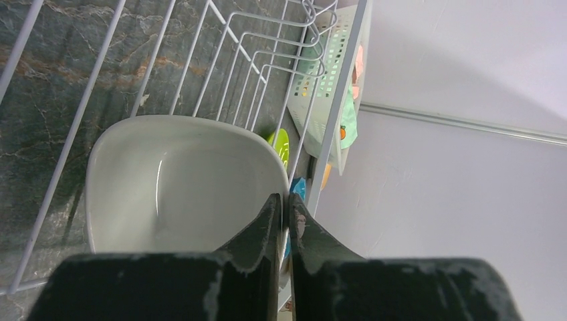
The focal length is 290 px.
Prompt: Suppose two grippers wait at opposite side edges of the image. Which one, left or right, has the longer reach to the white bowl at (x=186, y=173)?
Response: Right

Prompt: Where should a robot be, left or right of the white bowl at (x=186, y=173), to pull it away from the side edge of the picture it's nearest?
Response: Right

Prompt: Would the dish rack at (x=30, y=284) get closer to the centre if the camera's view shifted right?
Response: No

